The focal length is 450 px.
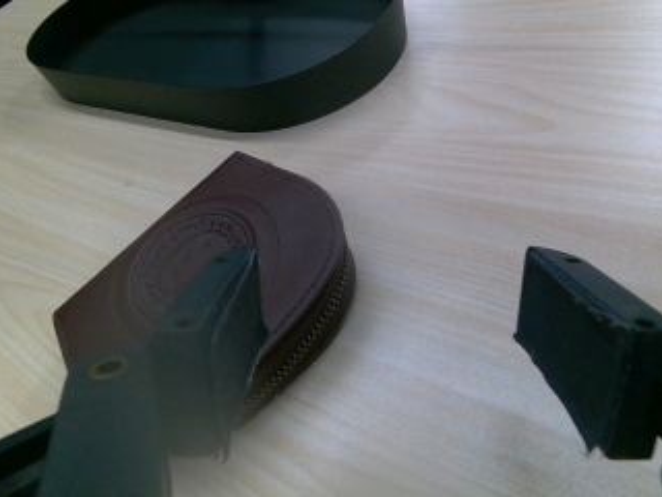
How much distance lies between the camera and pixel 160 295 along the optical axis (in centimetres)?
15.7

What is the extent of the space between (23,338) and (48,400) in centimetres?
4.0

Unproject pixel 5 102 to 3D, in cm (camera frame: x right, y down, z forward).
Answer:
(-25.7, -11.5, 36.4)

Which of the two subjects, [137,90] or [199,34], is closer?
[137,90]

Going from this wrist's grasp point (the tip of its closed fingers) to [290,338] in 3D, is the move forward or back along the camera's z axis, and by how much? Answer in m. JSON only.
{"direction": "forward", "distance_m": 0.031}

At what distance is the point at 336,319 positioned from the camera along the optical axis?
0.523 feet

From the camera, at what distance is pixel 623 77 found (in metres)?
0.205

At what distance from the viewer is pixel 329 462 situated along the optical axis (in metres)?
0.140

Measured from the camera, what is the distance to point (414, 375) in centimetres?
14.9

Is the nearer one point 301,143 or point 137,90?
point 301,143

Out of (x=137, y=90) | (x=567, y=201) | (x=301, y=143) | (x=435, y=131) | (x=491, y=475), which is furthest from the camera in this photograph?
(x=137, y=90)

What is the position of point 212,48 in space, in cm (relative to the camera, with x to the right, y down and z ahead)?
(-8.4, -14.2, 32.1)

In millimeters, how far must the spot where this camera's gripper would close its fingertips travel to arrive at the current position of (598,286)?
48

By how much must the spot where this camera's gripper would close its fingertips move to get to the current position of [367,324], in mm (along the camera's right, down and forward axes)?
(0, 19, 53)

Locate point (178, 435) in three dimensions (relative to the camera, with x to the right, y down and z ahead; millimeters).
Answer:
(-25, 30, 74)

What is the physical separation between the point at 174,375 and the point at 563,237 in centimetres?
14.8

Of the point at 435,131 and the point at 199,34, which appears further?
the point at 199,34

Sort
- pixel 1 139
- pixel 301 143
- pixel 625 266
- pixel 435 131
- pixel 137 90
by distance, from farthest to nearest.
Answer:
pixel 1 139, pixel 137 90, pixel 301 143, pixel 435 131, pixel 625 266

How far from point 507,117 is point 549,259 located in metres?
0.143

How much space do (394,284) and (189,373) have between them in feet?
0.366

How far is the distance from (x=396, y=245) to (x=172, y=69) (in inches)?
9.10

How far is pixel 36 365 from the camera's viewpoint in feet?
0.634

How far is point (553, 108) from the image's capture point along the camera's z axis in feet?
0.673

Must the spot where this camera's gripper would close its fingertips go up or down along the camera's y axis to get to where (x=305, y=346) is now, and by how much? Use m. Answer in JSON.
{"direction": "down", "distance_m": 0.024}

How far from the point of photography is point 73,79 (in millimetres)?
300

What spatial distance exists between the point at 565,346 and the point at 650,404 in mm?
16

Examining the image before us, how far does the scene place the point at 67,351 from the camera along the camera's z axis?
15.9 centimetres
